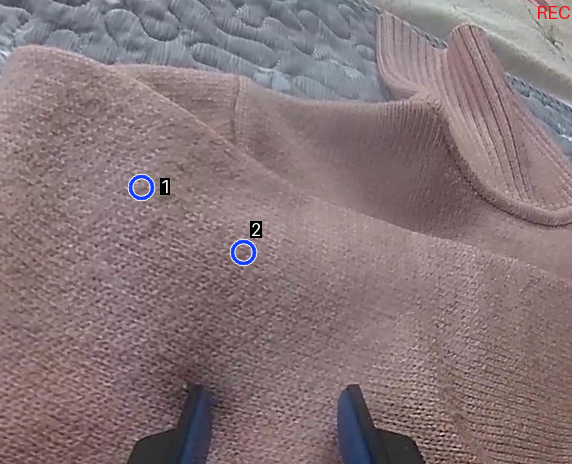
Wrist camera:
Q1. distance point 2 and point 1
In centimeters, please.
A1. My estimate is 3.7 centimetres.

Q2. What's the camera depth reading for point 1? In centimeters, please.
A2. It's roughly 13.0 centimetres from the lens.

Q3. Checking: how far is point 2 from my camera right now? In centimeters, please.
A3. 13.7 centimetres from the camera.

